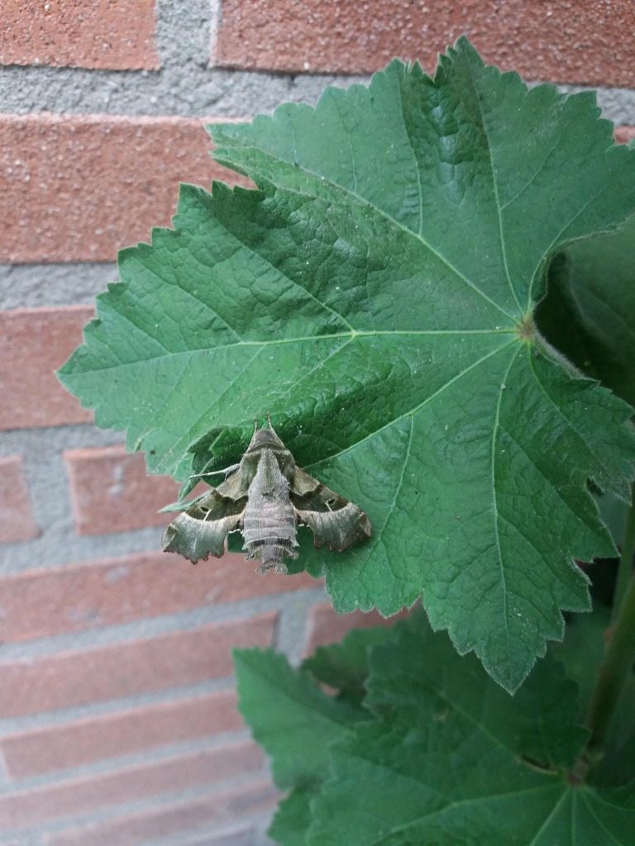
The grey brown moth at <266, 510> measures 1.5 in across.
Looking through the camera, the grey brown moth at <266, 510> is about 8.8 in away.
